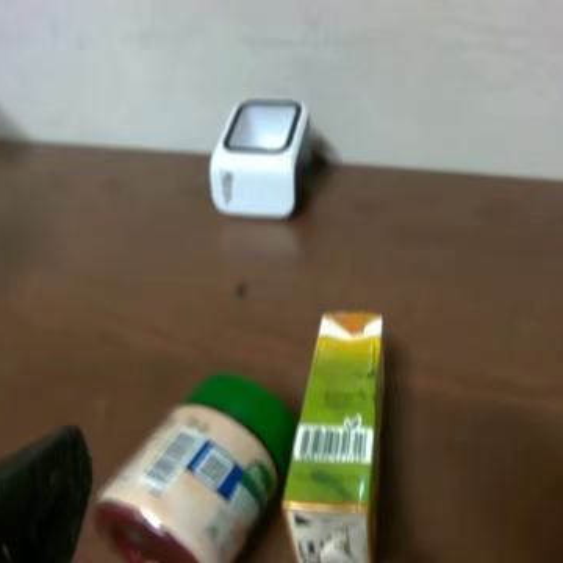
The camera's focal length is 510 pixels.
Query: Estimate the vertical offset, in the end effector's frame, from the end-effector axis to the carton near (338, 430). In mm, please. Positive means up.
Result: -97
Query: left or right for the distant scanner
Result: left
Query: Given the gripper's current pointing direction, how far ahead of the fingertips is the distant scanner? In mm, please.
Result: 427
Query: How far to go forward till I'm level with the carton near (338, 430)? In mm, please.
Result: 121
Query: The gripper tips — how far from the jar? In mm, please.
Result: 145
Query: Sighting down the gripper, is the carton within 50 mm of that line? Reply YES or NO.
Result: NO
